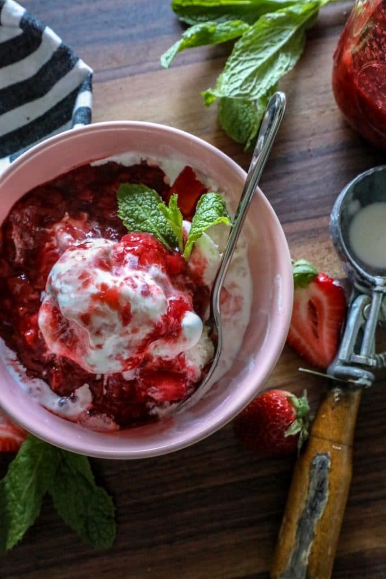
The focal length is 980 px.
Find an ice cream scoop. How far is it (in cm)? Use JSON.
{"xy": [118, 305], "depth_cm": 39.9}
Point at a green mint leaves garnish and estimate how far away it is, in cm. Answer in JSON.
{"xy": [168, 217], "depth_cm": 42.4}
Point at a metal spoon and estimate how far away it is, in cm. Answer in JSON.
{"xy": [236, 228], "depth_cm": 41.8}
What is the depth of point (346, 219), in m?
0.472
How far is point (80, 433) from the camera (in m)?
0.422
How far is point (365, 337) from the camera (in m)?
0.453
